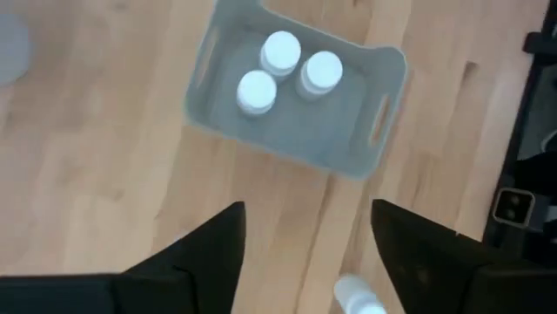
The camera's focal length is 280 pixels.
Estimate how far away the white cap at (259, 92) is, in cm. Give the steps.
Real size ≈ 3.7 cm
Edges: (237, 92), (276, 92)
Size in the image = 276 - 237 = 39 px
Distance = focal length * real size / size in the image = 280 * 3.7 / 39 = 26.6 cm
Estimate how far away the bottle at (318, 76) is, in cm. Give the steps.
Real size ≈ 3.7 cm
Edges: (304, 62), (331, 89)
Size in the image = sqrt((331 - 304)^2 + (89 - 62)^2) = 38 px
Distance = focal length * real size / size in the image = 280 * 3.7 / 38 = 27.3 cm
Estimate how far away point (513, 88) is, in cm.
38.4
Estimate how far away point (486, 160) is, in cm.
38.2
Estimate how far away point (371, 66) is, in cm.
32.2
